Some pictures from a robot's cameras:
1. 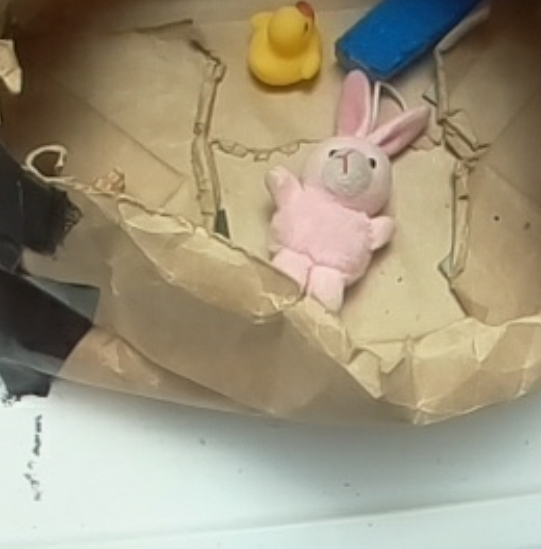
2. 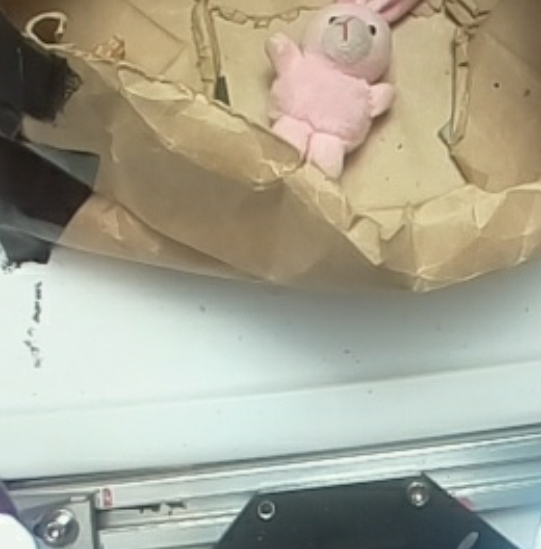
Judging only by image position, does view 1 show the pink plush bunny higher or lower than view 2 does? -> Lower.
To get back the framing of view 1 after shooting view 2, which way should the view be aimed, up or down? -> Up.
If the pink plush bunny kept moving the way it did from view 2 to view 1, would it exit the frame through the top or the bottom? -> The bottom.
